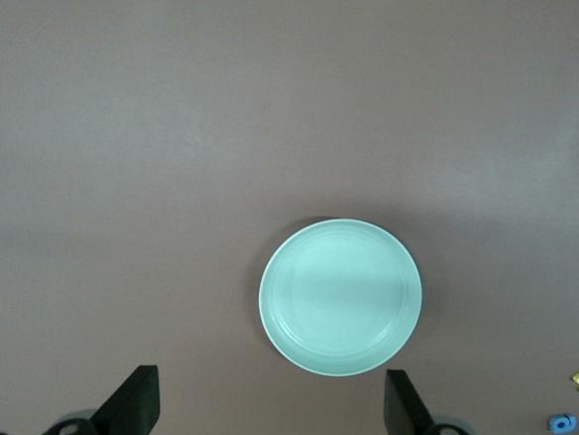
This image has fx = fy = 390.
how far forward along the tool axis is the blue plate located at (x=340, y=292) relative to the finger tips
0.324 m along the approach axis.
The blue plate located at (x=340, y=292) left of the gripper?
Nope
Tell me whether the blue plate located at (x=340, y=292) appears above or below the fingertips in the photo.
In the photo, the blue plate located at (x=340, y=292) is above the fingertips.
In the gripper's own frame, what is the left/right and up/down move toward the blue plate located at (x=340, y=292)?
You'd move 0.066 m to the right and 0.030 m down.
